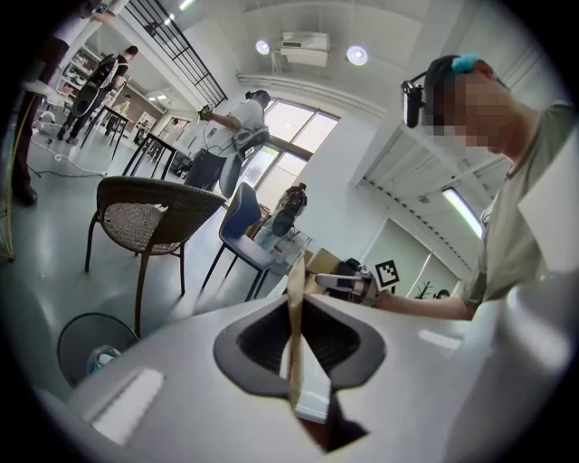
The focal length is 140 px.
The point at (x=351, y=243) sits 9.7 feet from the camera.
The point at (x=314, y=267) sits 9.7 feet from the camera.
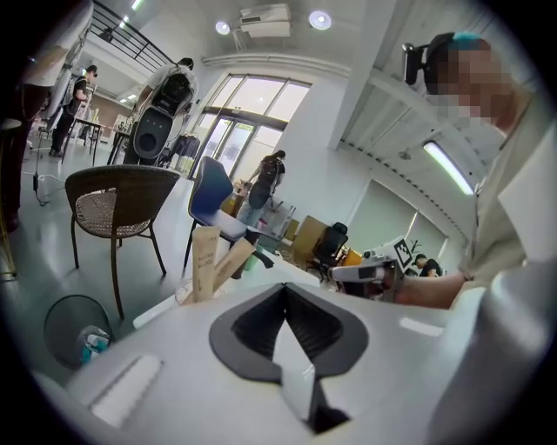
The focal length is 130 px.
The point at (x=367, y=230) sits 9.2 feet from the camera.
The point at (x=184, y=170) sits 11.7 feet from the camera.
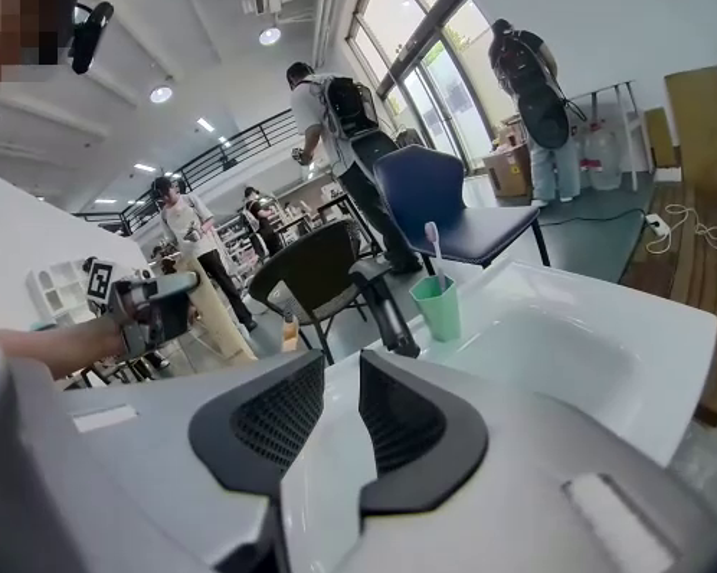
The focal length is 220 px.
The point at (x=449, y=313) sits 1.0 feet from the camera.
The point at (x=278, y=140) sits 14.3 feet from the camera.
